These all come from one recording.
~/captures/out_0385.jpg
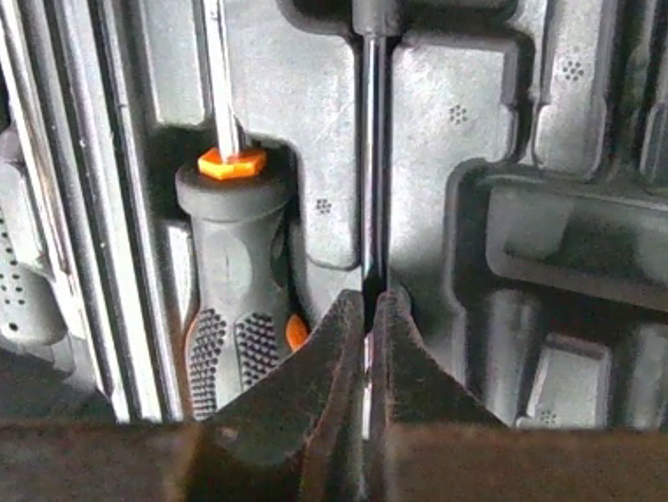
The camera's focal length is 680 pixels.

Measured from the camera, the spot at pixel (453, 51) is 113 mm away.
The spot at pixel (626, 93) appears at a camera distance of 106 mm.
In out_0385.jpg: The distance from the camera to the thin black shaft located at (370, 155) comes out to 129 mm.
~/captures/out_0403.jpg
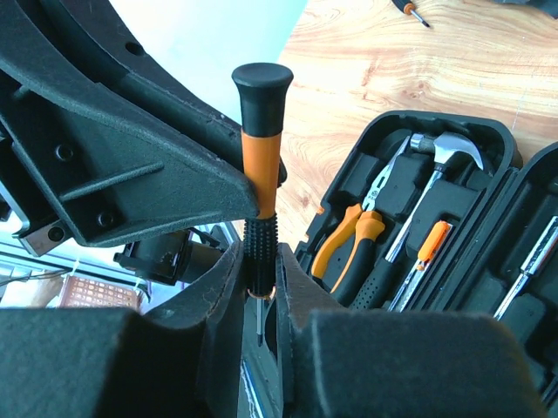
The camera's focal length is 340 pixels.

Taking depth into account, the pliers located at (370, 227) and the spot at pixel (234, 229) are 312 mm apart.
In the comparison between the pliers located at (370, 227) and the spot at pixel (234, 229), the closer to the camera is the pliers located at (370, 227).
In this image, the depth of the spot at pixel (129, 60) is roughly 127 mm.
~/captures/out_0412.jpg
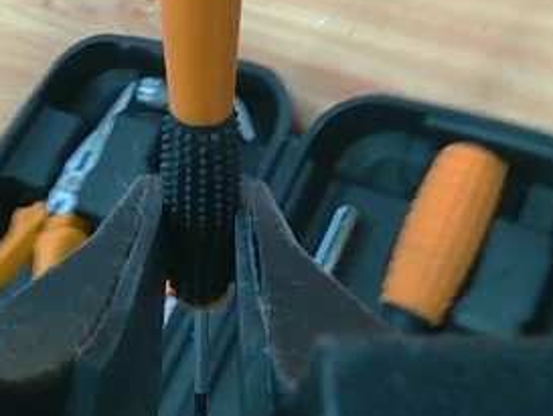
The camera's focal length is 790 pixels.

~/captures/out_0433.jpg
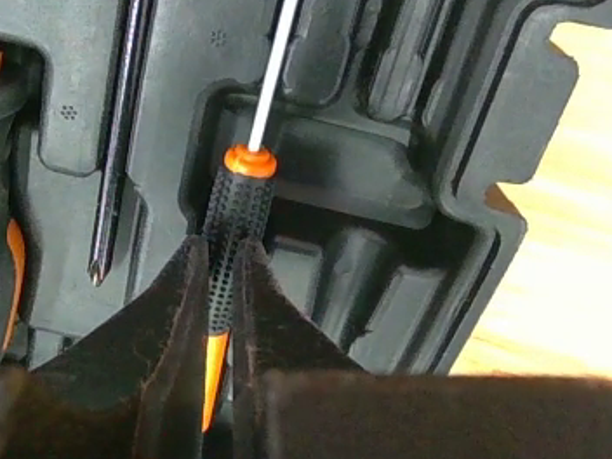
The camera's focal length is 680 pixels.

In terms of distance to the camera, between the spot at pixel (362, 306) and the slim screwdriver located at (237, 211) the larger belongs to the spot at pixel (362, 306).
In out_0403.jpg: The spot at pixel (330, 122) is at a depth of 435 mm.
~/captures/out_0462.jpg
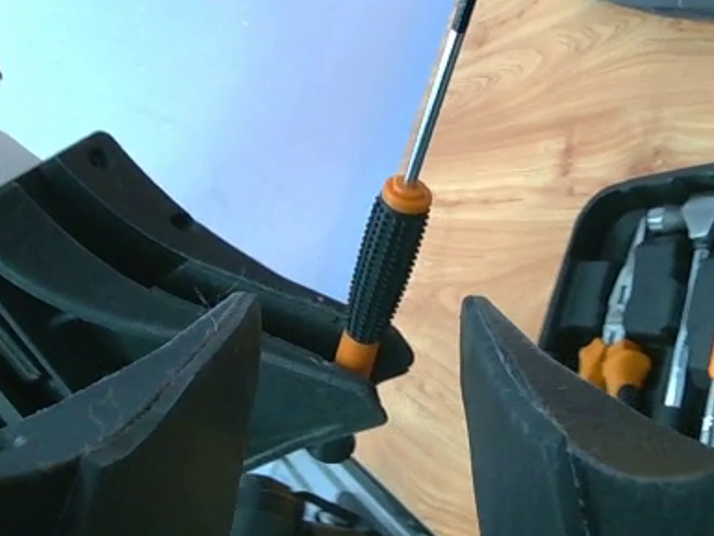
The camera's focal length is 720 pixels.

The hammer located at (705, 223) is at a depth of 340 mm.
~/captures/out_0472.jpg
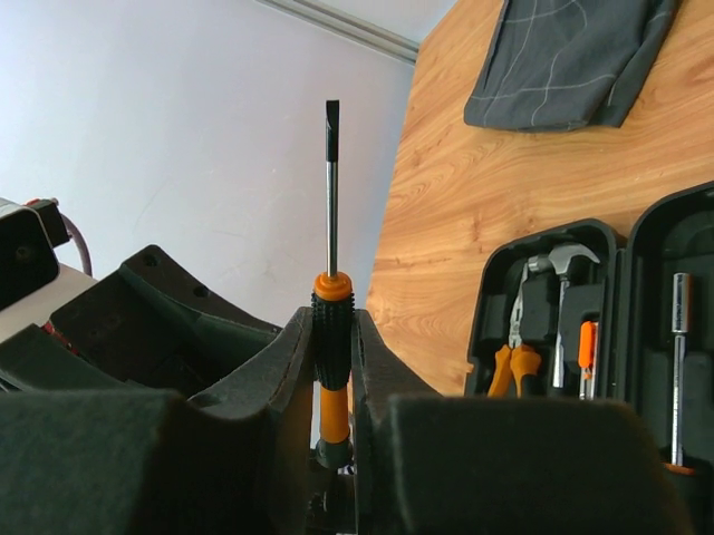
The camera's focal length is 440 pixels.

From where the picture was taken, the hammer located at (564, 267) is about 319 mm away.
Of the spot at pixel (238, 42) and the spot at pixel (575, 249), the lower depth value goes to the spot at pixel (575, 249).
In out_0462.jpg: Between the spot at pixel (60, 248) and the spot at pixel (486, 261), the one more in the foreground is the spot at pixel (60, 248).
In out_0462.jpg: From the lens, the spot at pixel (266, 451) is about 204 mm away.
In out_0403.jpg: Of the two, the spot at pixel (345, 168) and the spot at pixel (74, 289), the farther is the spot at pixel (74, 289).
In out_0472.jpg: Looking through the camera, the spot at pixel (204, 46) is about 782 mm away.
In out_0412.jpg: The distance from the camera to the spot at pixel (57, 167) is 364 mm.
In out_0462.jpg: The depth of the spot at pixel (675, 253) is 351 mm.
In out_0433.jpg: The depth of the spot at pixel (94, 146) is 141 mm.
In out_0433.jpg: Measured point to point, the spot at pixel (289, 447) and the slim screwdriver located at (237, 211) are 111 mm apart.
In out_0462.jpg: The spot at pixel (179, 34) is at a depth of 775 mm.
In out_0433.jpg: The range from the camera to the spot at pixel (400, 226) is 165 mm.
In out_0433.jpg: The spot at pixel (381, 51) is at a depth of 131 mm.
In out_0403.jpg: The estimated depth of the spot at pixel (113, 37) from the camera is 131 mm.
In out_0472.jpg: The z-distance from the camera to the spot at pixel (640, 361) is 243 mm.
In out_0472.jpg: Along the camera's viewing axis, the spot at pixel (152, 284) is 212 mm out.
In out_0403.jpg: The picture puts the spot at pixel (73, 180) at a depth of 130 mm.
